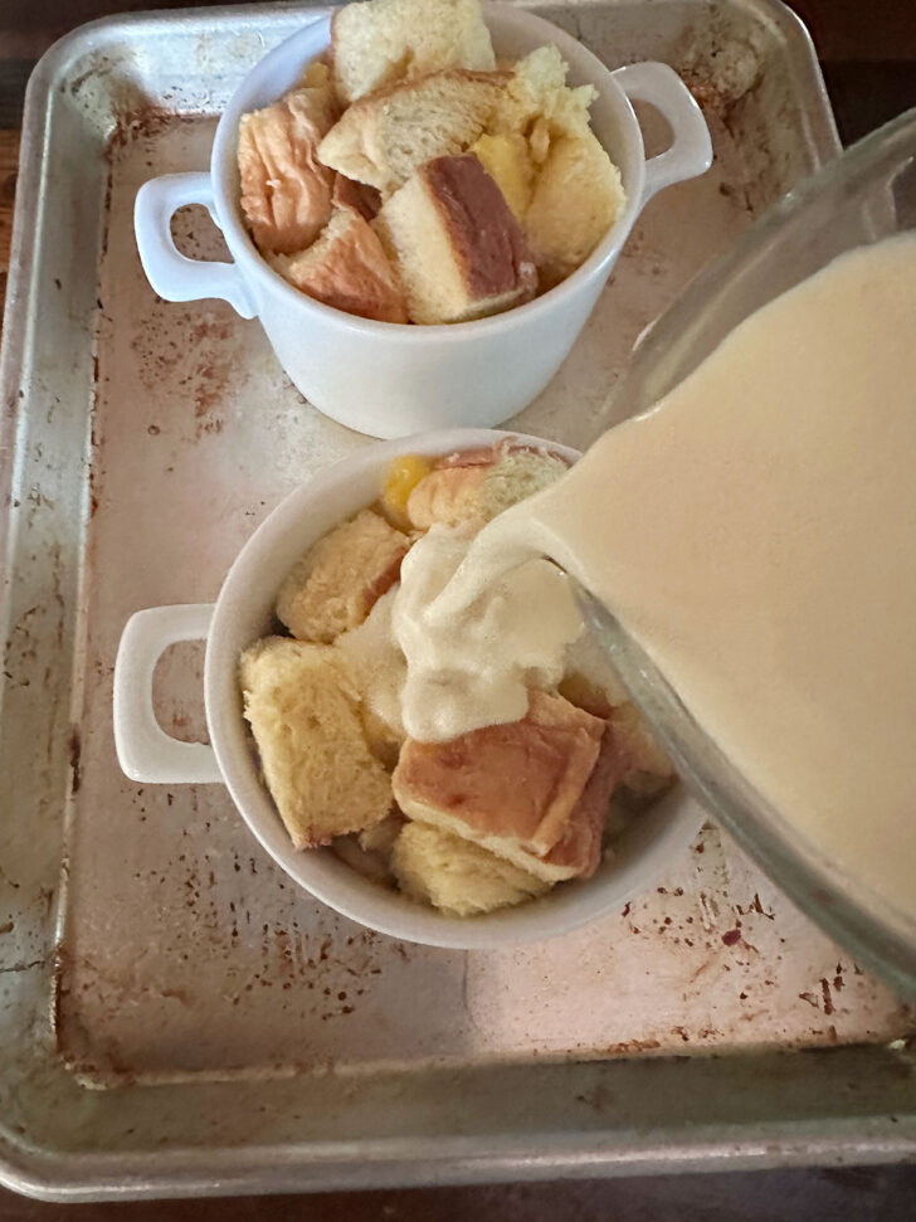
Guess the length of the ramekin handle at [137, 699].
Roughly 3.8 centimeters.
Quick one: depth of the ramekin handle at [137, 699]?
Roughly 31.3 centimeters.
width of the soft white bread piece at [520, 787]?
Roughly 4.4 centimeters.
